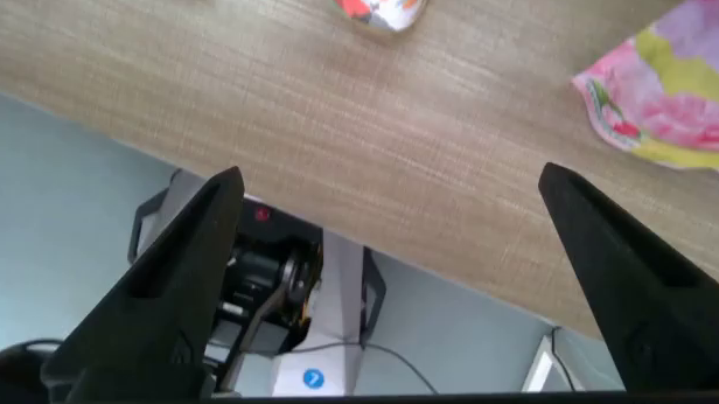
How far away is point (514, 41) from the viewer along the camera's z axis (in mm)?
242

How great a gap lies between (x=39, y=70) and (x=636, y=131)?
15.86 inches

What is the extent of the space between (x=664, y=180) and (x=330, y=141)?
0.219m

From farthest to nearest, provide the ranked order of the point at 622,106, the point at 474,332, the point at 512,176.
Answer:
the point at 474,332 > the point at 512,176 > the point at 622,106

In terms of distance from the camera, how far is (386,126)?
25.7 cm

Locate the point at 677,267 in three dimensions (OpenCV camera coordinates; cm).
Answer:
(6.6, 1.4, 7.8)

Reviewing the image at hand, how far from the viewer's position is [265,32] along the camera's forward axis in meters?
0.257

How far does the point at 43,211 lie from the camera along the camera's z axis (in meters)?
1.084

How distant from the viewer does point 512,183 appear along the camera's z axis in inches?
9.96

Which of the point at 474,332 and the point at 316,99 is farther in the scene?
the point at 474,332

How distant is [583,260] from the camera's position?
99 mm

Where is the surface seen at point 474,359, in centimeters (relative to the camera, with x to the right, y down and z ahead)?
(32.6, 44.4, 108.1)

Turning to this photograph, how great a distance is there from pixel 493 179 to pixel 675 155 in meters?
0.096

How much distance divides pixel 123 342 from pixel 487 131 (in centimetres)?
23.4

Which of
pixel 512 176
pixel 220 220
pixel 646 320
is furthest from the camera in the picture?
pixel 512 176

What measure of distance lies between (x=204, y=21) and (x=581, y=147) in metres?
0.267

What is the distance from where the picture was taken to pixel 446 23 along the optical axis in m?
0.244

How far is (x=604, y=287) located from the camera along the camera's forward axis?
0.090 meters

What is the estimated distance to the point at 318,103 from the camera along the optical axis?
26.0cm

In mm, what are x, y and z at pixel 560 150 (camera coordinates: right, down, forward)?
(131, -34, 247)

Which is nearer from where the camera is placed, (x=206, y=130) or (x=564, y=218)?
(x=564, y=218)

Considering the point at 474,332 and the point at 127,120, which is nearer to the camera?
the point at 127,120

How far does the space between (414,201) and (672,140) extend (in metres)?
0.144
